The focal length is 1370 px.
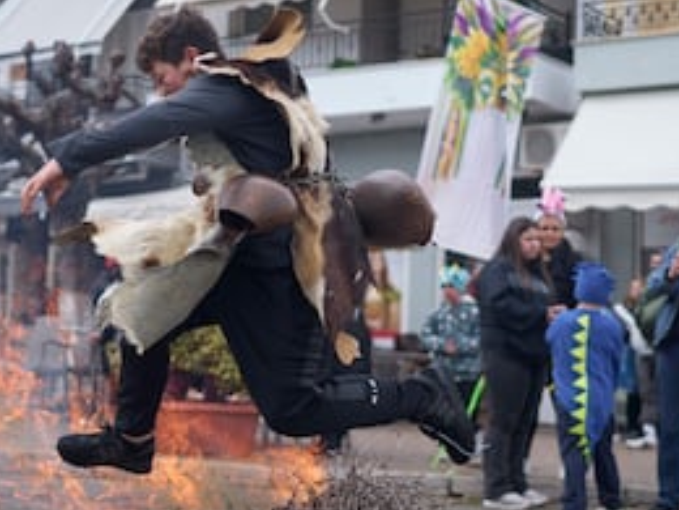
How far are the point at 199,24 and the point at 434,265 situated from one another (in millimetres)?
15273

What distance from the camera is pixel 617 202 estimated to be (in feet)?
50.4

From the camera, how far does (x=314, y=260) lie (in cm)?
428

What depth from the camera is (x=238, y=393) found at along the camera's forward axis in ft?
36.1

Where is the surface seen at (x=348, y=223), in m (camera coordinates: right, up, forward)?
(0.03, 0.10, 4.57)

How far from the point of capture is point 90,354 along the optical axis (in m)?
12.0

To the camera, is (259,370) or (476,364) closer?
(259,370)

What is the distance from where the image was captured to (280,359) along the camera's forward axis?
4.30 metres

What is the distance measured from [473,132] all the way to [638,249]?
6.41 metres

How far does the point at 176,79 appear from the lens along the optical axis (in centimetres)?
458

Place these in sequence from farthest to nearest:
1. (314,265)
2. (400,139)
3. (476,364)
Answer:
(400,139)
(476,364)
(314,265)

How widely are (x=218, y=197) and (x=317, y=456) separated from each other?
7.81ft

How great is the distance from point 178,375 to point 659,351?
411 cm

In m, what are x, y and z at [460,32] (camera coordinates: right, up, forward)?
(1.10, 2.01, 12.40)

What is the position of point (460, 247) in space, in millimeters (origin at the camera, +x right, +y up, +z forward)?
(963, 62, 10882)

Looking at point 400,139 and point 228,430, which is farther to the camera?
point 400,139

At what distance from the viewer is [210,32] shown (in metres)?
4.59

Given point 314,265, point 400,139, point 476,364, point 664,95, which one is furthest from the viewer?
point 400,139

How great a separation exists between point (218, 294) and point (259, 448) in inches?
269

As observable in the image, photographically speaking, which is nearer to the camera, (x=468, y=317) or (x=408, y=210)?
(x=408, y=210)

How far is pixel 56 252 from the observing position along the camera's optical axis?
884 inches

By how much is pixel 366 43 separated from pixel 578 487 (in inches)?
552

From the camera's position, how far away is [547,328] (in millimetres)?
9028
